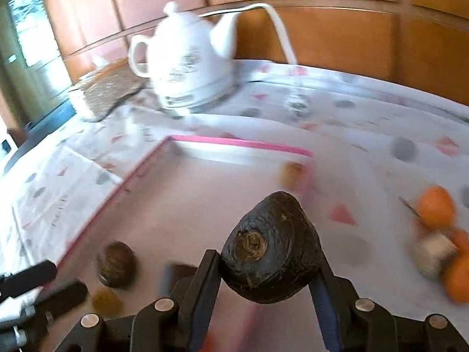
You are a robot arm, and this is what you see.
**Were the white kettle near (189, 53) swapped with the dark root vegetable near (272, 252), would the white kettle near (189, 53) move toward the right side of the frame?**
yes

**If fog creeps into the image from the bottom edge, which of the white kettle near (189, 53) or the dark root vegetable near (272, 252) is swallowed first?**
the dark root vegetable

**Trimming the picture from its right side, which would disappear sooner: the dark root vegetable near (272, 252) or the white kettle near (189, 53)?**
the dark root vegetable

